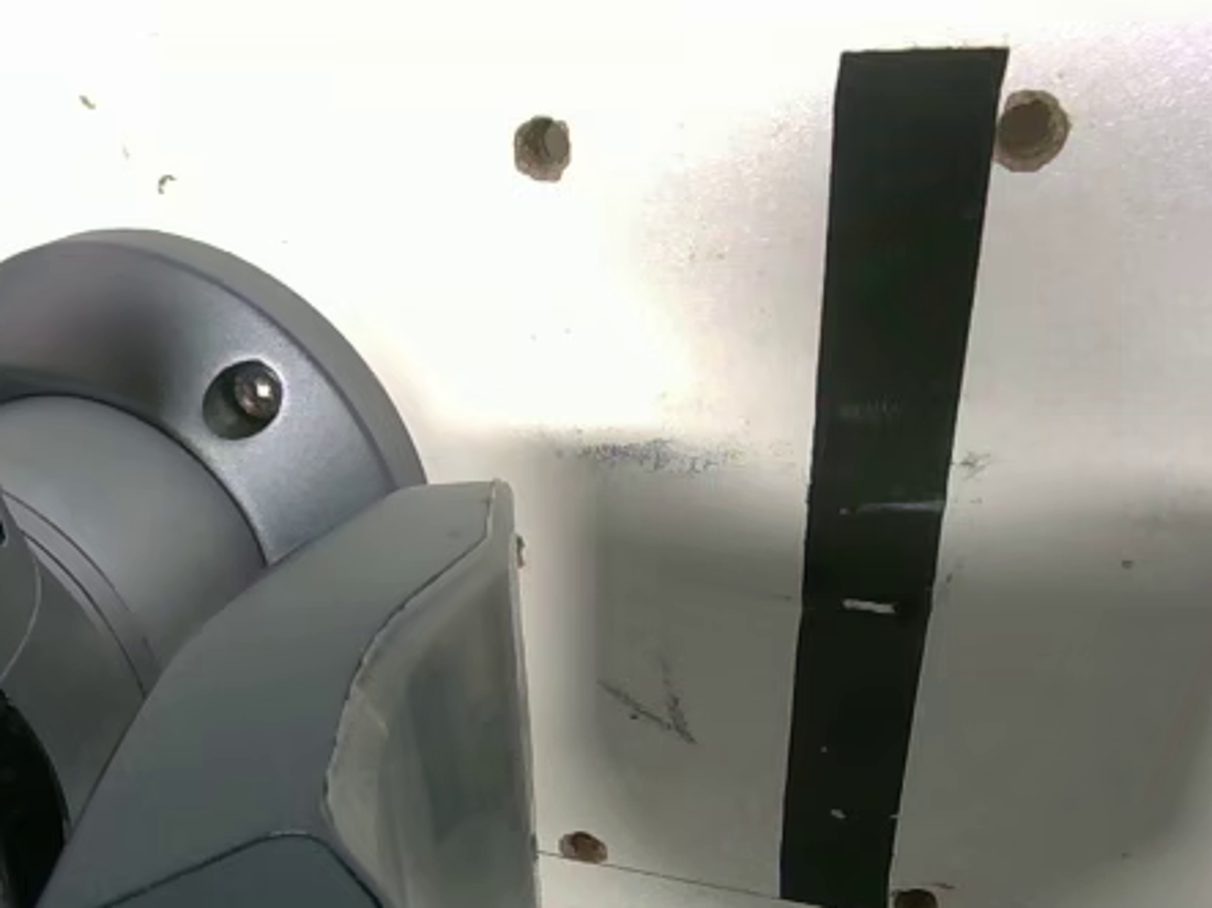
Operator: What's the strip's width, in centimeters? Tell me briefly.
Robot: roughly 2.0 centimeters
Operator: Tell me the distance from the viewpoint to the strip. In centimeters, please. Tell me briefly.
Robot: The depth is 16.2 centimeters.
